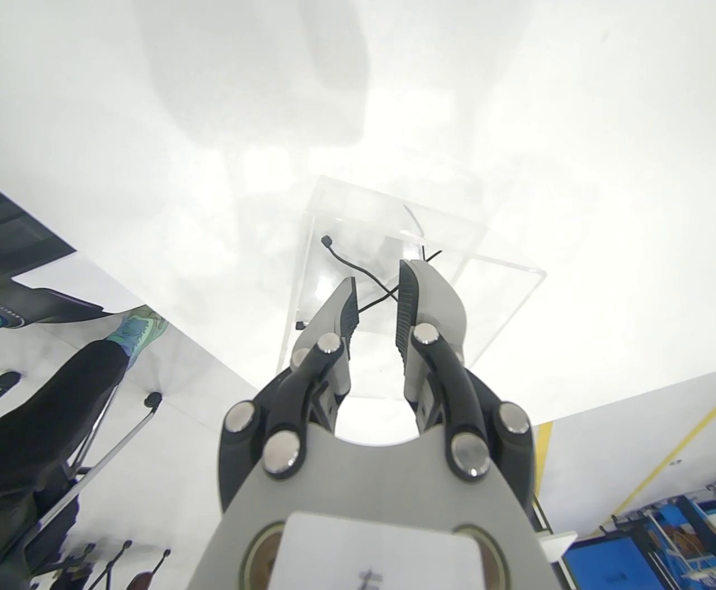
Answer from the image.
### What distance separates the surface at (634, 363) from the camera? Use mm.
223 millimeters, roughly.

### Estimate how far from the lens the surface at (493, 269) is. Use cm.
Estimated at 14.9 centimeters.

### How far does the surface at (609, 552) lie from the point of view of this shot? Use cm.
Approximately 349.2 centimeters.

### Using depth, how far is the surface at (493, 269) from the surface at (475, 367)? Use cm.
Best guess: 9.7 centimeters.

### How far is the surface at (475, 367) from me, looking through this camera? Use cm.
It's 20.3 centimeters away.

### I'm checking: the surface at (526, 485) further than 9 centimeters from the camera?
no

